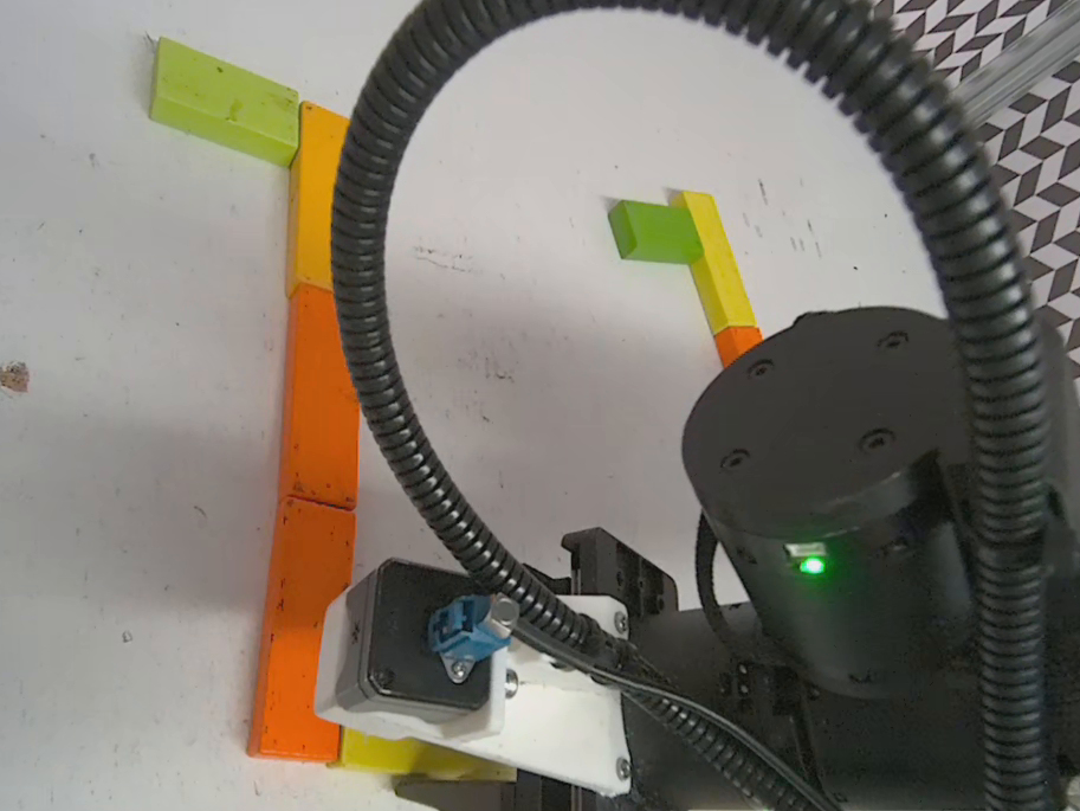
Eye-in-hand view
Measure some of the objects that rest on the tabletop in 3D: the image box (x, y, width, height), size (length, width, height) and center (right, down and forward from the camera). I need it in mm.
green block: [150, 39, 149, 127], [59, 34, 17], [-139, -118, 344] mm

